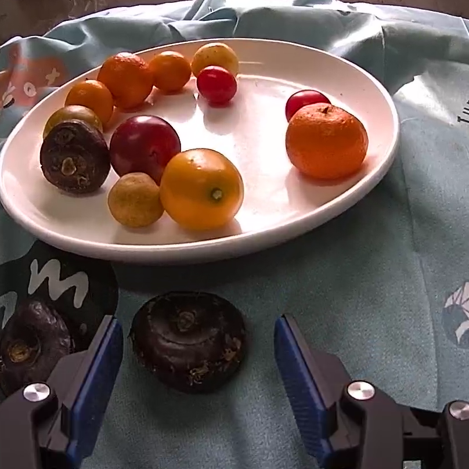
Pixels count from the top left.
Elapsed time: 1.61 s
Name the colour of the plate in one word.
White
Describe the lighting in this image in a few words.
Dim, with bright glare on the plate.
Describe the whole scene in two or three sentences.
A white oval plate holding assorted round fruits and vegetables, mostly orange, red and dark brown, sits on a printed blue-green cloth. Two more dark brown, rounded items lie on the cloth in front of the plate. The two jaws of a gripper reach in from the bottom of the view, on either side of one of them.
How wide must the gripper open to fit around the dark brown fruit at (186, 340)? (Unit: centimeters) Answer in JSON.
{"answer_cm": 4.2}
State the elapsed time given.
1.61 s
